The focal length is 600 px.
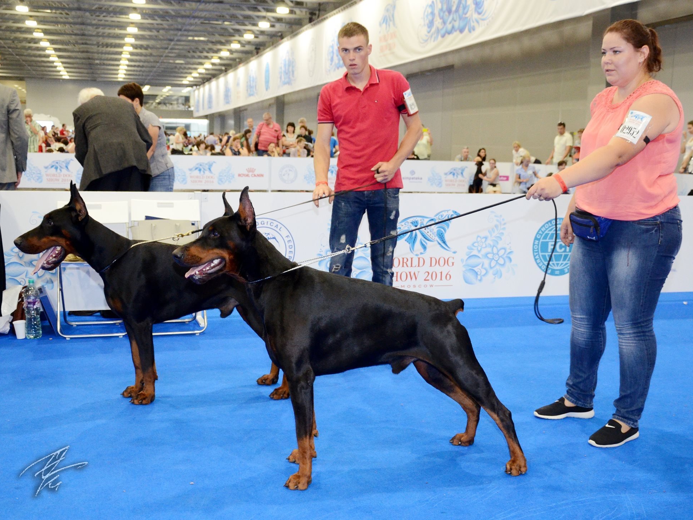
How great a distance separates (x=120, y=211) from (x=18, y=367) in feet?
4.30

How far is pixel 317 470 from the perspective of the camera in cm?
235

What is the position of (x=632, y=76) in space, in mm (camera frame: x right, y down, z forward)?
(1120, -717, 2338)

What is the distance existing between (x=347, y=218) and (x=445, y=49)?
835 cm

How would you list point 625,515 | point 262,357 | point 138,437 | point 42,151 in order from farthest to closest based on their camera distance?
point 42,151
point 262,357
point 138,437
point 625,515

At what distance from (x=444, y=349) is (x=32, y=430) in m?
1.87

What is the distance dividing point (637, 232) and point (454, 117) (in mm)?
13876

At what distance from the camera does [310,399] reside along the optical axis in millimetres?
2206

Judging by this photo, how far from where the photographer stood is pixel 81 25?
2152cm

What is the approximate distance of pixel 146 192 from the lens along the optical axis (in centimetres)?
465

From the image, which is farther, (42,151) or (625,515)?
(42,151)

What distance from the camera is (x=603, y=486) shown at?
2.26 m

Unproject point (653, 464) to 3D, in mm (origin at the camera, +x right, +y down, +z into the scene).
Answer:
(1258, 837, 2448)

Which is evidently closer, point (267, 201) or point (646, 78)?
point (646, 78)

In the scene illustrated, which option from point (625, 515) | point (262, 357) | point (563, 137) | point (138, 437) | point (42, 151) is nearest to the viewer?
point (625, 515)

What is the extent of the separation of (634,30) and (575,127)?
33.7 feet

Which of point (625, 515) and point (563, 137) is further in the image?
point (563, 137)

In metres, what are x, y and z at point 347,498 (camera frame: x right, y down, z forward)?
(0.00, 0.86, 2.15)

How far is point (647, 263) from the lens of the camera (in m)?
2.41

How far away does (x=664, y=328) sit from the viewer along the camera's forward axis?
4705 mm

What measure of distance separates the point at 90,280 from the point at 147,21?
19.1 metres

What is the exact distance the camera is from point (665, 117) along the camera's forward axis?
7.25 ft

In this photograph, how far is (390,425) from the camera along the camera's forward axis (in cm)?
279
